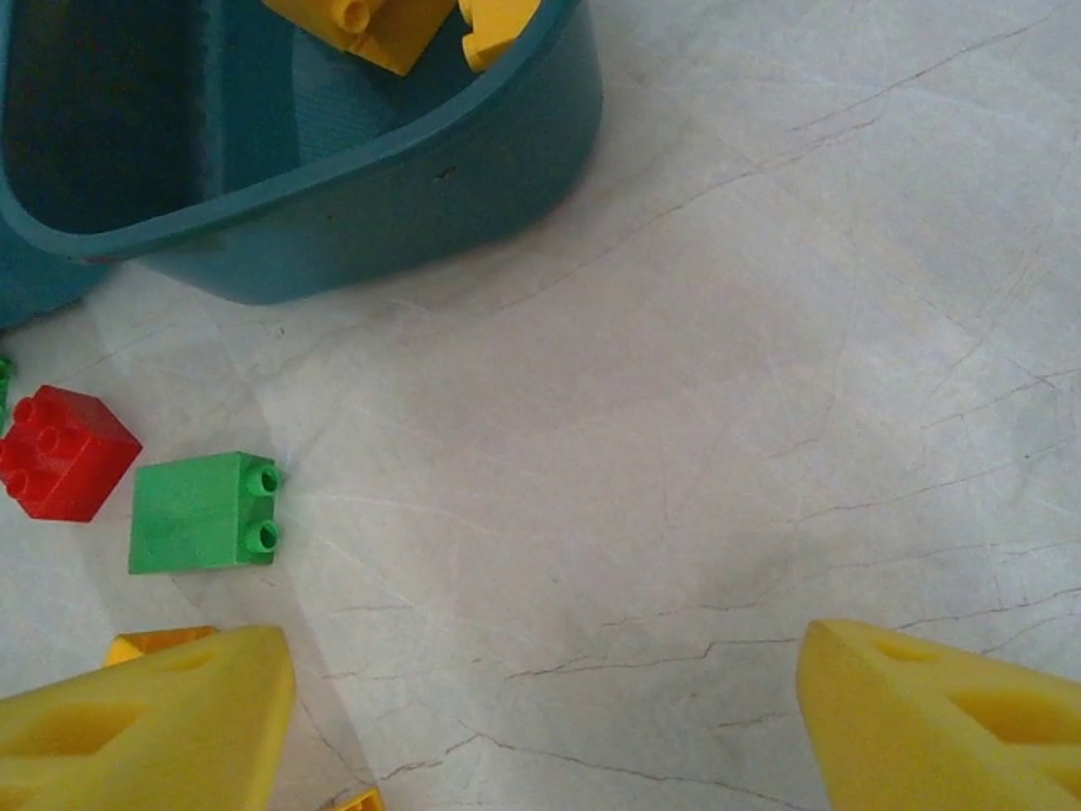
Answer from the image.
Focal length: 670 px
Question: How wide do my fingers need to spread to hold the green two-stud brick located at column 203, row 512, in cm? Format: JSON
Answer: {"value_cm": 4.1}

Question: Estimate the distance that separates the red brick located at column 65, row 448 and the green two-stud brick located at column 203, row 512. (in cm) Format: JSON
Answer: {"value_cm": 5.4}

